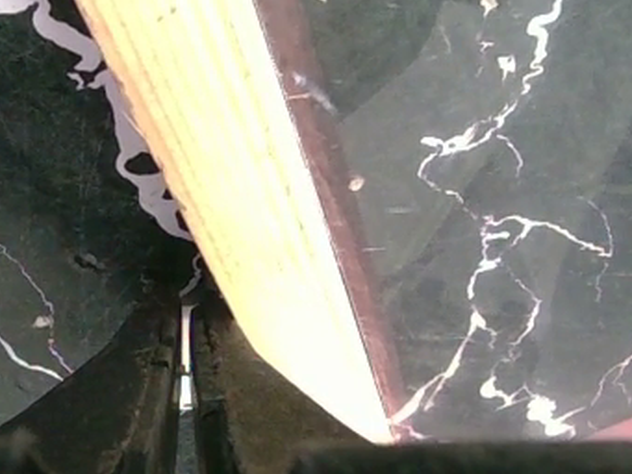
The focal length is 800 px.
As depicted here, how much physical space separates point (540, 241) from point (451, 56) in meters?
0.059

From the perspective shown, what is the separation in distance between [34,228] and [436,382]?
0.113 meters

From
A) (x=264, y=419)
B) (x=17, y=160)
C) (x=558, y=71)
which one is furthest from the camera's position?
(x=558, y=71)

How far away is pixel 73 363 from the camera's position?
150 mm

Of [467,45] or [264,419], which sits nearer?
[264,419]

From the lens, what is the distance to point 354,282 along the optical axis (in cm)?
16.2

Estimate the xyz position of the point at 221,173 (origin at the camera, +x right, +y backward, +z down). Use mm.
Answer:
(-13, -108, -9)

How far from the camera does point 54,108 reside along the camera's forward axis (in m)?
0.111

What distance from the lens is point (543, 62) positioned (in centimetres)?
14.1

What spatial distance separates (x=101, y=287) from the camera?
0.455ft

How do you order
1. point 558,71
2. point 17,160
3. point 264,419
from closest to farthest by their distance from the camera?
point 264,419, point 17,160, point 558,71

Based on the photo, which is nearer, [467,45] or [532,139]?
[467,45]

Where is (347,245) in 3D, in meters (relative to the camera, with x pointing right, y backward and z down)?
(0.005, -0.154, 0.001)

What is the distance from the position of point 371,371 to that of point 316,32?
9.1 cm

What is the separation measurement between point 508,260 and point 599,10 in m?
0.058

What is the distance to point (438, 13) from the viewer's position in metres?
0.125

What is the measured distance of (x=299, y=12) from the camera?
0.115m

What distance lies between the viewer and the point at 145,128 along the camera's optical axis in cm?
10.2

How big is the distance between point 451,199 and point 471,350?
5.4 cm

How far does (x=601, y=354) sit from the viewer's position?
0.730ft

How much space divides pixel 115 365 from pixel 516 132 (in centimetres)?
8.7

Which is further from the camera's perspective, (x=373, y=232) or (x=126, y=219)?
(x=373, y=232)

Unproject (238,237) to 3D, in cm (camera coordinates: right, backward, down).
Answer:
(-1.2, -11.6, 0.0)
